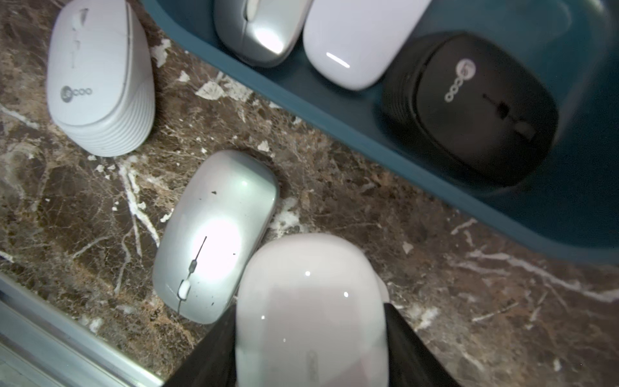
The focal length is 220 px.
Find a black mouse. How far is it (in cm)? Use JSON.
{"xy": [461, 93], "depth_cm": 10.5}
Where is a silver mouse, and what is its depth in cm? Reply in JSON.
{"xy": [222, 214], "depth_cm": 13.3}
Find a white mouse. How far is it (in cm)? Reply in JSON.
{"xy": [100, 70], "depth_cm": 12.8}
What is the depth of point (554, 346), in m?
0.14
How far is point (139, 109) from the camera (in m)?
0.14
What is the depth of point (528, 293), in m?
0.14
